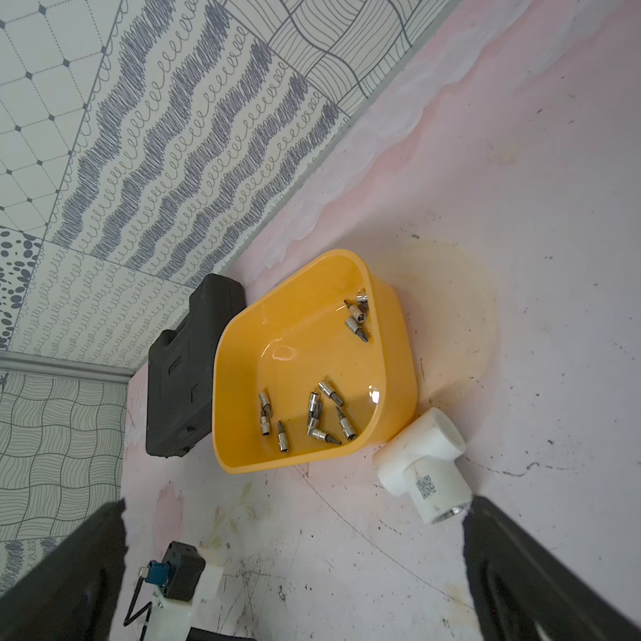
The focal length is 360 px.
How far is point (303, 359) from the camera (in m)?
0.415
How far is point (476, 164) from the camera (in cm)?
30.5
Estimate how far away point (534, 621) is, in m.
0.065
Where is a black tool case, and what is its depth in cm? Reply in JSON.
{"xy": [182, 352], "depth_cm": 53.4}
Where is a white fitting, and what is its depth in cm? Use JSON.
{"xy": [414, 463], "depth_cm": 25.0}
